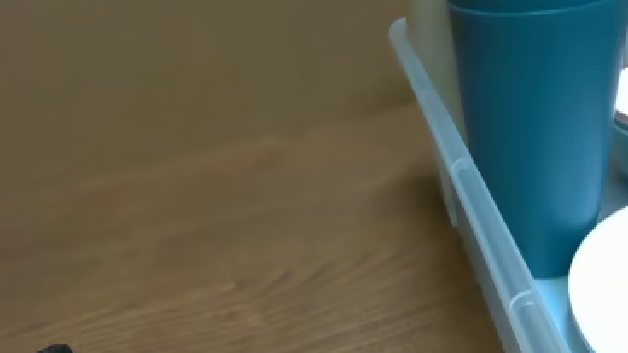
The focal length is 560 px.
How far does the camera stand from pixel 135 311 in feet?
1.35

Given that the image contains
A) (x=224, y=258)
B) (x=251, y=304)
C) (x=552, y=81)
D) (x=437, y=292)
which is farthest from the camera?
(x=224, y=258)

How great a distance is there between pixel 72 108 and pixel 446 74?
43.9cm

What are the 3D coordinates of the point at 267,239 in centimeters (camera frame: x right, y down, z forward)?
(-3.7, 5.1, 45.0)

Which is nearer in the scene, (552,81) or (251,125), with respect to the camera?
(552,81)

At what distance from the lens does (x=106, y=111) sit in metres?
0.62

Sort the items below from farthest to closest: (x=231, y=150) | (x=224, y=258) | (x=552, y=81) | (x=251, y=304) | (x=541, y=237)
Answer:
(x=231, y=150), (x=224, y=258), (x=251, y=304), (x=541, y=237), (x=552, y=81)

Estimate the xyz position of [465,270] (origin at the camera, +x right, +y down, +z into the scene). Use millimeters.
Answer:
(101, 62, 362)

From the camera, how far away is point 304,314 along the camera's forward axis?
1.191 ft

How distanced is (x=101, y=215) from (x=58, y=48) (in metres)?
0.18

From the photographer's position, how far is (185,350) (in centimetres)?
36.3

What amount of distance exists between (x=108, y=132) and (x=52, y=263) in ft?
0.59

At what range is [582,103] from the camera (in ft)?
0.87

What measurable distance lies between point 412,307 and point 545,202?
10.6cm

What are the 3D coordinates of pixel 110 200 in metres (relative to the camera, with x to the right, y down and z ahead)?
(-0.207, 0.025, 0.583)

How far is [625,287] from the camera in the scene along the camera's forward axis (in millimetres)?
275

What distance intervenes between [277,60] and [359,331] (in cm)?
34.3

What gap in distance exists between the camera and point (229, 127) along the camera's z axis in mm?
632

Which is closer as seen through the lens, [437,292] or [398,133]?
[437,292]

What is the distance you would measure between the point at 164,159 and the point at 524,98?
18.32 inches

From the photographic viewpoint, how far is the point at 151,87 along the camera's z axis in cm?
60.8

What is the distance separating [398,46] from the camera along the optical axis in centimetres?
37.8

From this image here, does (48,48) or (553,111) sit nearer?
(553,111)
